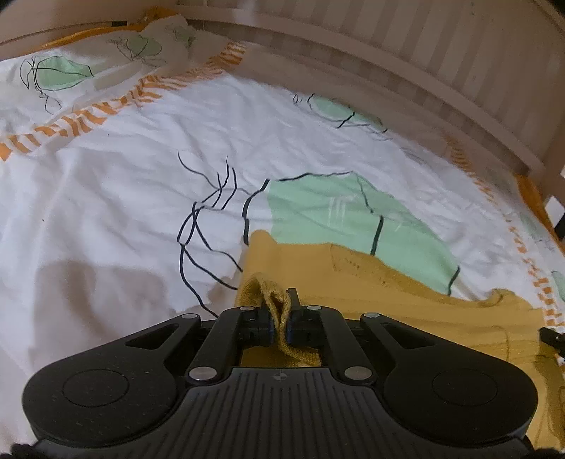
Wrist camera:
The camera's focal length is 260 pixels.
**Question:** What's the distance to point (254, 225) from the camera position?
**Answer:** Roughly 0.22 m

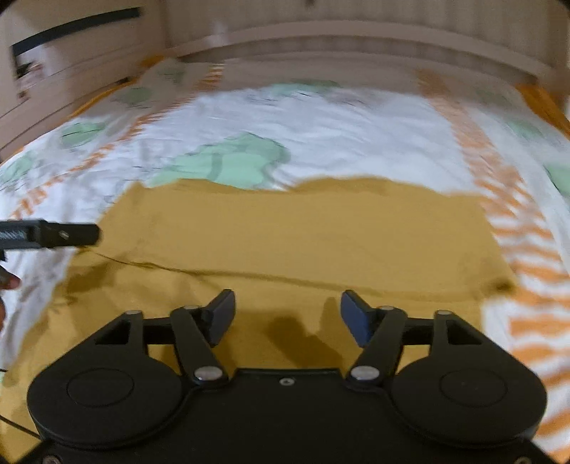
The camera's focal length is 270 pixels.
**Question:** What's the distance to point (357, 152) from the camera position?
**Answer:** Roughly 0.33 m

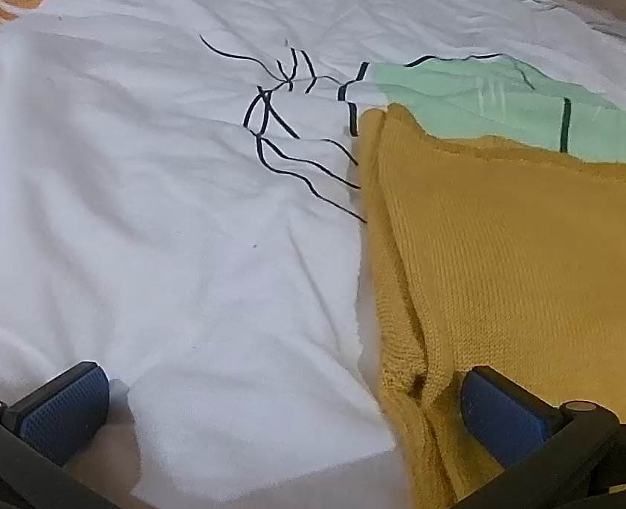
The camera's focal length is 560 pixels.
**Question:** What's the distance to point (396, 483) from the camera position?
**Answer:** Roughly 0.11 m

